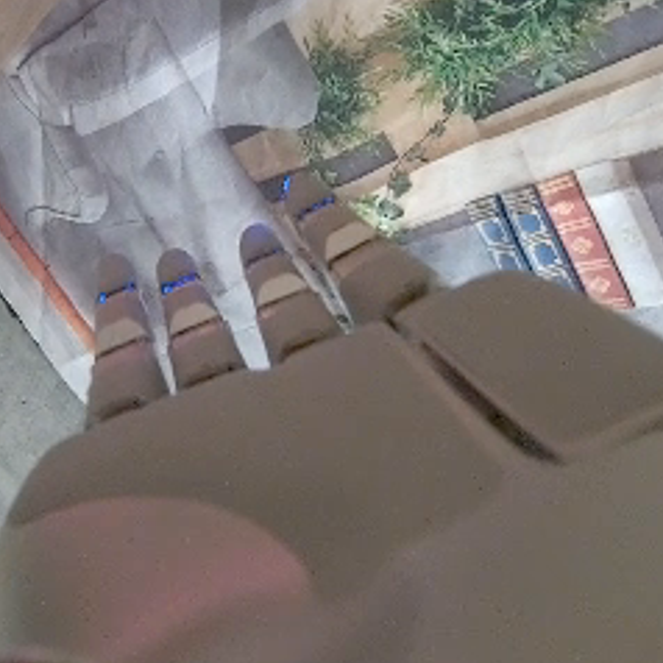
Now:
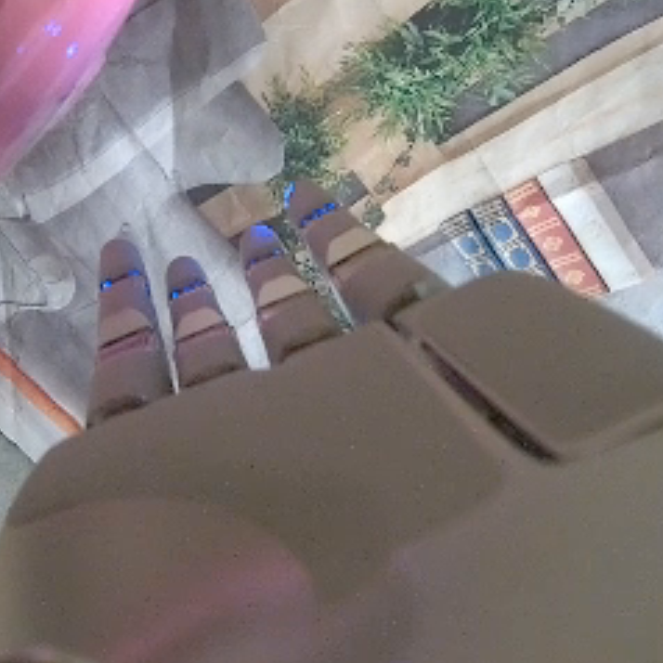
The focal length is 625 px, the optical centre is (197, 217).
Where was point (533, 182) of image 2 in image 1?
[569, 176]
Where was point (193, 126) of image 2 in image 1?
[236, 63]
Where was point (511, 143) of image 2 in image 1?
[552, 131]
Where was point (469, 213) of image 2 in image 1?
[498, 197]
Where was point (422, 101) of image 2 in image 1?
[465, 71]
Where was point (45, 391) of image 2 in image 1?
[70, 300]
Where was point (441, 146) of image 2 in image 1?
[479, 122]
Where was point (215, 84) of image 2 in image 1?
[261, 23]
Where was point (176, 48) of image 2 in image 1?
out of view
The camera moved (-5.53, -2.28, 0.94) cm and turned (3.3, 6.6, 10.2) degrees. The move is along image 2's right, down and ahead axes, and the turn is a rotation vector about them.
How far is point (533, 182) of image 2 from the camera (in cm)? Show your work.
Same point in image 1: (569, 176)
Lens distortion: small
Corrected for the turn = (569, 176) rotated by (-3.3, -6.6, -10.2) degrees = (467, 158)
Parallax in x = 467 - 533 = -66 px
Pixels from centre = 467 - 197 = 270 px
Depth = (focal length * move right - pixels from centre * move ahead) / parallax = (625 * (-5.53) - 270 * 0.94) / (-66) = (-3456.25 - 253.8) / (-66) = -3710.05 / (-66) = 56.2 cm
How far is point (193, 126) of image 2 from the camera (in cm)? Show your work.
Same point in image 1: (236, 63)
Lens distortion: small, but non-square pixels can throw off triangulation
Estimated depth ~ 66.7 cm
